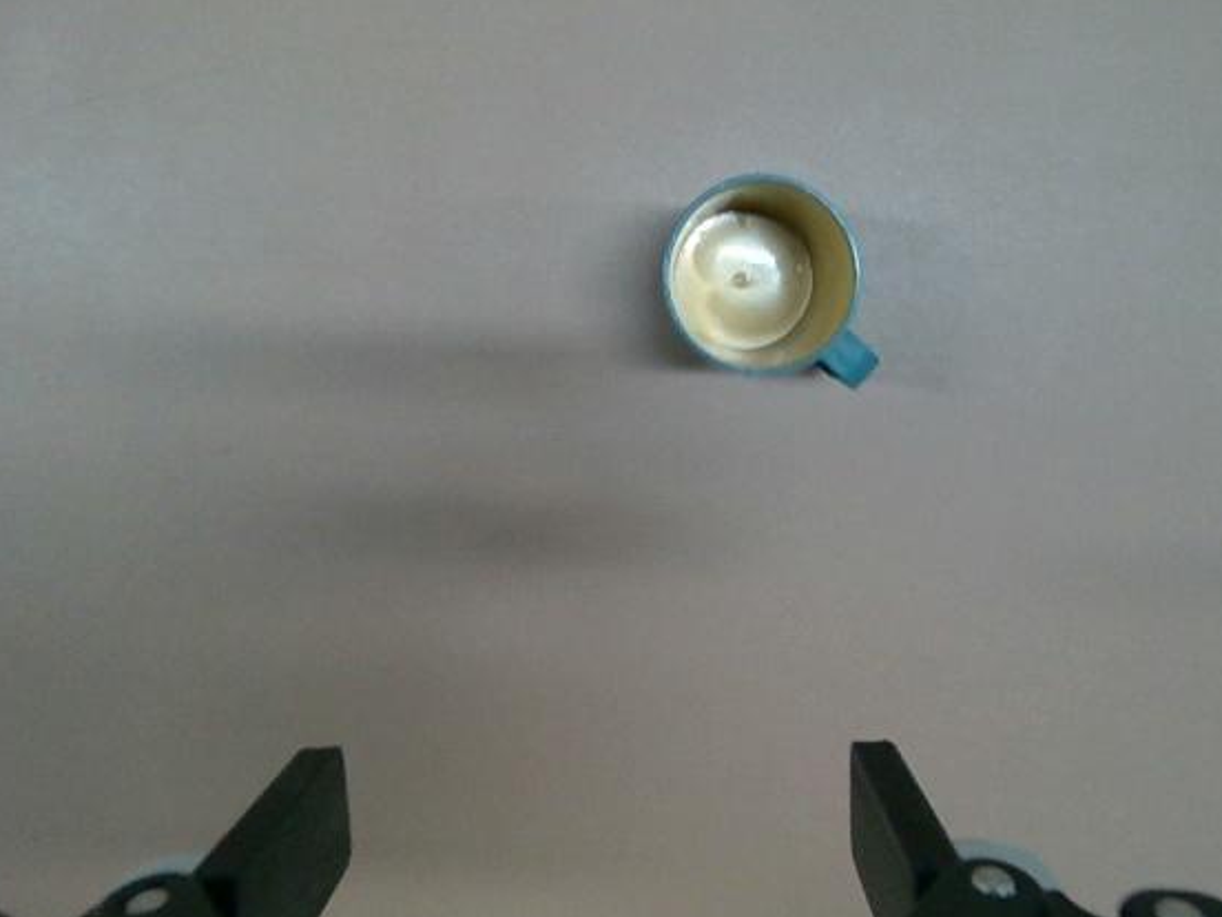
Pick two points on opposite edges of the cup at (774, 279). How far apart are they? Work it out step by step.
Real size: about 9.6 cm
Opposite edges: (763, 373), (787, 177)
Size in the image = sqrt((787 - 763)^2 + (373 - 177)^2) = 197 px
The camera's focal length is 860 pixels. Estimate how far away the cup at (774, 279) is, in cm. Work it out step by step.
Distance = focal length * real size / size in the image = 860 * 9.6 / 197 = 41.9 cm
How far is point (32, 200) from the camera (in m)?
0.446
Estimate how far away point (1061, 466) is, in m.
0.458
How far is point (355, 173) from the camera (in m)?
0.440
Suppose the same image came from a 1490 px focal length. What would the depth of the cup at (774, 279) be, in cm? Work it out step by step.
Distance = focal length * real size / size in the image = 1490 * 9.6 / 197 = 72.6 cm
